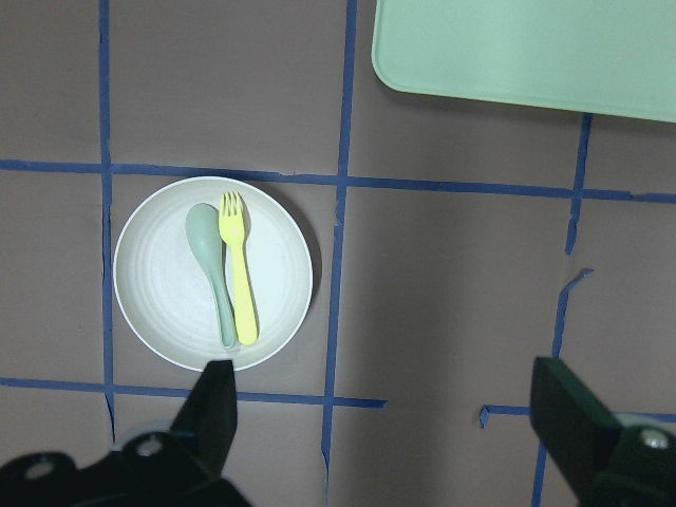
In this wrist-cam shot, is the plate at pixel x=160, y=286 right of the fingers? No
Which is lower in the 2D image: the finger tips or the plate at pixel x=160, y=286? The finger tips
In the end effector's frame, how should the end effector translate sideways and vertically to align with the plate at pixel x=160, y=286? Left by 21.4 centimeters; down by 7.0 centimeters
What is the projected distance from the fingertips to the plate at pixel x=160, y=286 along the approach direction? 34.3 centimeters
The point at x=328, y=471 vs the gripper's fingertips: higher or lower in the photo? Lower
